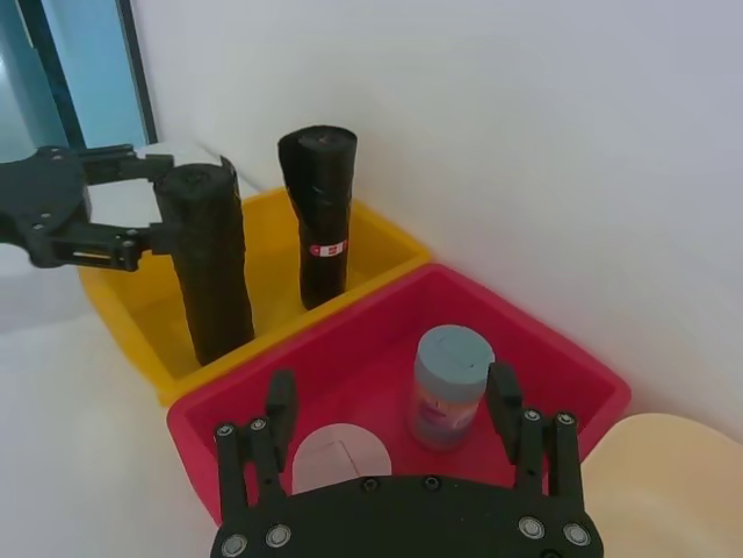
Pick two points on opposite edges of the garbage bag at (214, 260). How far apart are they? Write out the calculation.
Actual span ≈ 4.6 cm
Endpoints: (174, 270), (245, 253)
Apparent span = √((245 − 174)² + (270 − 253)²) = 73 px
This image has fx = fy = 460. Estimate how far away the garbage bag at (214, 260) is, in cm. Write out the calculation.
Distance from the camera = focal length × actual span / apparent span = 460 × 4.6 / 73 = 29.0 cm
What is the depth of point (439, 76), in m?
0.336
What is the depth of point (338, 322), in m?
0.326
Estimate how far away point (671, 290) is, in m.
0.275
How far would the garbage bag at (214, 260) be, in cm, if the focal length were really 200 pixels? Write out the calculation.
Distance from the camera = focal length × actual span / apparent span = 200 × 4.6 / 73 = 12.6 cm
